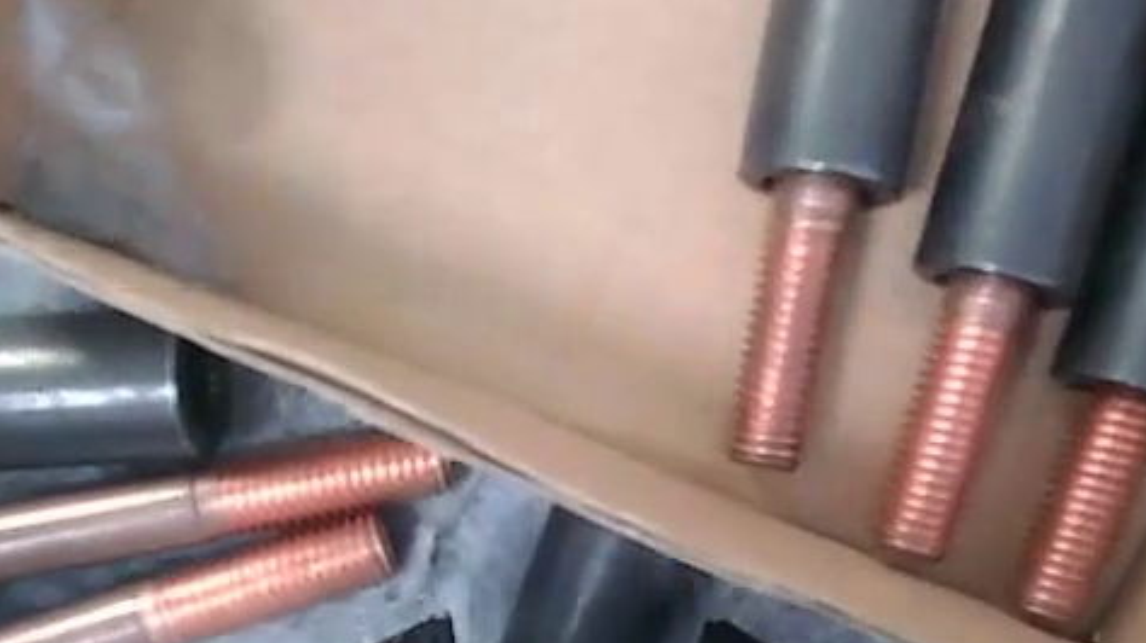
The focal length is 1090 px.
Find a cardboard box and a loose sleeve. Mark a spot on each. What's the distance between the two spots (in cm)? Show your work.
Cardboard box: pixel (368, 49), depth ~ 13.9 cm
Loose sleeve: pixel (35, 392), depth ~ 13.1 cm
Difference in the image plane ~ 5.9 cm
Depth difference = 13.9 - 13.1 = 0.8 cm
Distance = sqrt(difference in the image plane**2 + depth difference**2) = sqrt(5.9**2 + 0.8**2) = 6.0 cm
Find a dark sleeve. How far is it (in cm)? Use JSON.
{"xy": [579, 627], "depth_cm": 13.4}
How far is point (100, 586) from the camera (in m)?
0.144
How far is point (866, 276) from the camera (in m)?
0.138
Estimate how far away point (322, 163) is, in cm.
14.0
